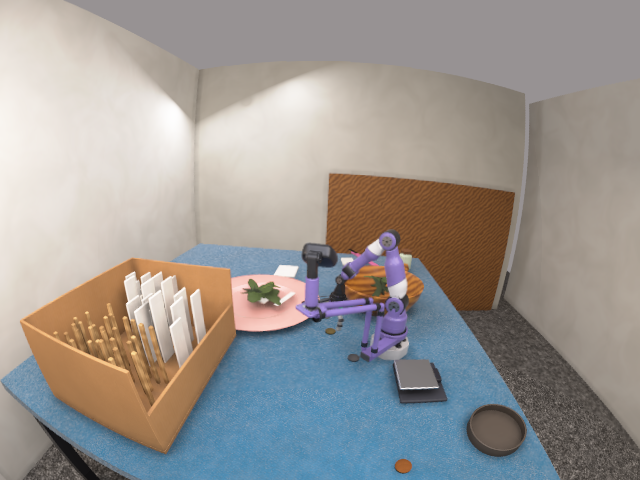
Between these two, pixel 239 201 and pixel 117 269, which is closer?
pixel 117 269

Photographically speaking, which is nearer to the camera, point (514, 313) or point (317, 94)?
point (317, 94)

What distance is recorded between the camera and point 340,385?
83.0 centimetres

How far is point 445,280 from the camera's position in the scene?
8.947 feet

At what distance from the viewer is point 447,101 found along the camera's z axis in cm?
229.8

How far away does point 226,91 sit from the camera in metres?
2.44

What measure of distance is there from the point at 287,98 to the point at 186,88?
1.01 metres

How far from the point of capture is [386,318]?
0.96 metres

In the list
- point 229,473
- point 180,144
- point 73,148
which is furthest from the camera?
point 180,144

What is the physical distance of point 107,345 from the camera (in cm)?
60.5

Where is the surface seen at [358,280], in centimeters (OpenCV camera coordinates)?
(21.1, 22.2, 153.0)

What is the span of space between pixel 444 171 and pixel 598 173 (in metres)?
1.51

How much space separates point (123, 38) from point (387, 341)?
2.39m

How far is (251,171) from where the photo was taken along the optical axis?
263.3 cm

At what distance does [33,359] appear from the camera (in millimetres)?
625

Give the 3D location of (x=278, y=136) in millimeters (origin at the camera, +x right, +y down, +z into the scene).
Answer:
(-392, -977, 2527)

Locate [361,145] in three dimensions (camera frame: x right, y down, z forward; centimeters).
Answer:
(38.3, -87.2, 249.0)

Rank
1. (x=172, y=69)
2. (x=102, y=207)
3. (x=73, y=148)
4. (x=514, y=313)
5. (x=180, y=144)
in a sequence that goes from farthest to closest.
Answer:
(x=514, y=313) → (x=180, y=144) → (x=172, y=69) → (x=102, y=207) → (x=73, y=148)

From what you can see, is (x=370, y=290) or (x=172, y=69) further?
(x=172, y=69)

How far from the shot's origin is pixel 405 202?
2.56 metres

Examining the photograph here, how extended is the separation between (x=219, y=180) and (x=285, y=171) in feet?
2.26

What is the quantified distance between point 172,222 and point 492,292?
3.40 m

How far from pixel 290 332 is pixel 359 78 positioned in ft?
7.51
